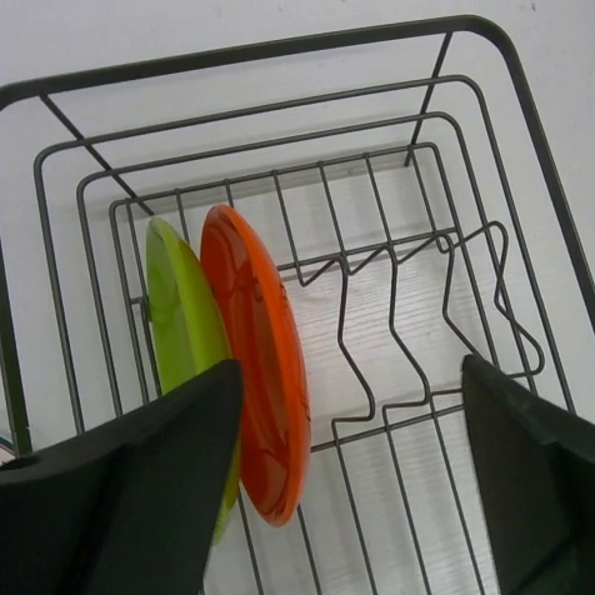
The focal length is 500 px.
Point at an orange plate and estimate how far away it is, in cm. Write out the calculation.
Pixel: (239, 269)
Edge pixels: (233, 209), (289, 518)
Apparent size = √((289 − 233)² + (518 − 209)²) = 314 px
Real size ≈ 12.9 cm
Distance = focal length × real size / apparent size = 500 × 12.9 / 314 = 20.5 cm
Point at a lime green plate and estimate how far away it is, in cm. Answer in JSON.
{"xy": [189, 336], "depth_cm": 17.5}
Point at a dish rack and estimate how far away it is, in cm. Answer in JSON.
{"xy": [375, 184], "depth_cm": 33.8}
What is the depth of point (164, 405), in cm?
10.4
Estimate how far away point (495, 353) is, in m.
0.329
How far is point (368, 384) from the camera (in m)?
0.316
